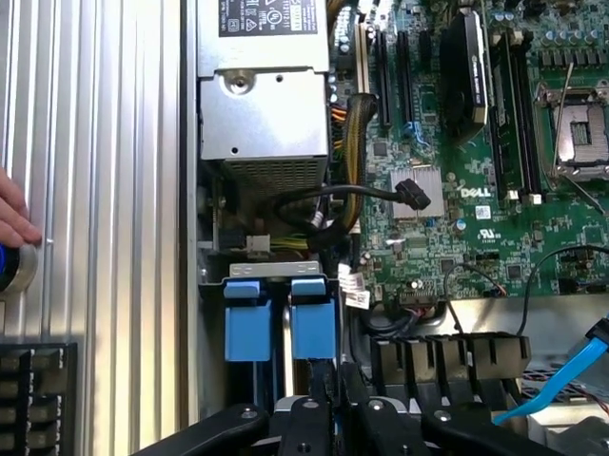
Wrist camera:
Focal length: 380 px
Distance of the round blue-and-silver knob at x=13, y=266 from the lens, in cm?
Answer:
About 32 centimeters
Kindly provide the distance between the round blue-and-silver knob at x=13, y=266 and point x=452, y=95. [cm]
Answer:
About 40 centimeters
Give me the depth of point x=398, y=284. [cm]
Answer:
About 32 centimeters
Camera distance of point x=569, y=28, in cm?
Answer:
About 35 centimeters
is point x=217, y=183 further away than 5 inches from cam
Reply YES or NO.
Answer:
YES
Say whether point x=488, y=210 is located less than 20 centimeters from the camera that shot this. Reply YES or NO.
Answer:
NO
